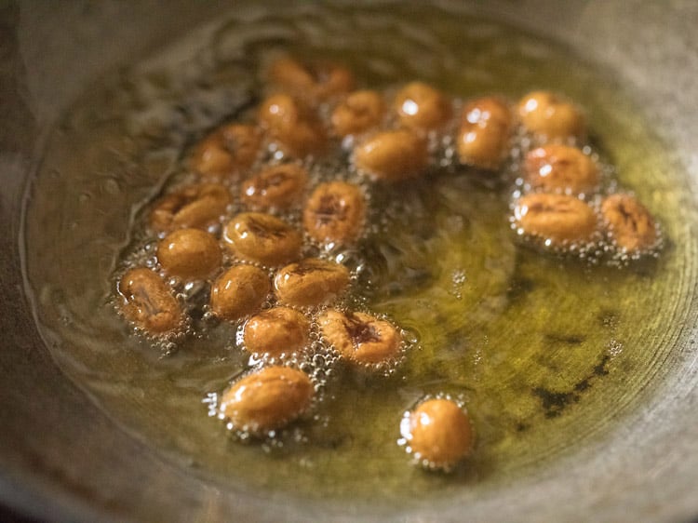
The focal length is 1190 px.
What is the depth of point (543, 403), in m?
0.21
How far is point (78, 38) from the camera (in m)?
0.26
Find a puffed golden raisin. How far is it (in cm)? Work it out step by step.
Position in the image: (267, 399)
Edge pixels: (224, 414), (312, 383)
Apparent size = √((312 − 224)² + (414 − 383)²) = 93 px
Real size ≈ 1.6 cm
Depth = focal length × real size / apparent size = 1190 × 1.6 / 93 = 20.5 cm
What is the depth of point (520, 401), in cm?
21.5
